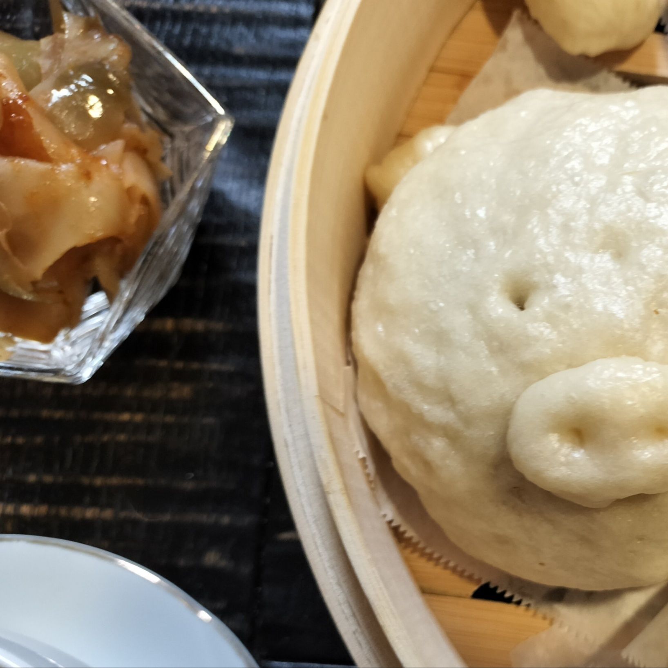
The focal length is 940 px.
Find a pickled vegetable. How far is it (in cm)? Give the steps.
Pixel: (89, 103)
Endpoints: (59, 128), (127, 74)
Apparent span = √((127 - 59)² + (128 - 74)²) = 87 px
Actual span ≈ 2.3 cm
Depth = focal length × actual span / apparent span = 940 × 2.3 / 87 = 24.9 cm
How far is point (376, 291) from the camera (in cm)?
23.2
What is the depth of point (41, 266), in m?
0.237
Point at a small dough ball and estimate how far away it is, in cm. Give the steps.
Pixel: (403, 161)
Endpoints: (370, 190), (452, 126)
Apparent span = √((452 - 370)² + (190 - 126)²) = 104 px
Actual span ≈ 2.8 cm
Depth = focal length × actual span / apparent span = 940 × 2.8 / 104 = 25.3 cm
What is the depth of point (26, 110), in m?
0.231
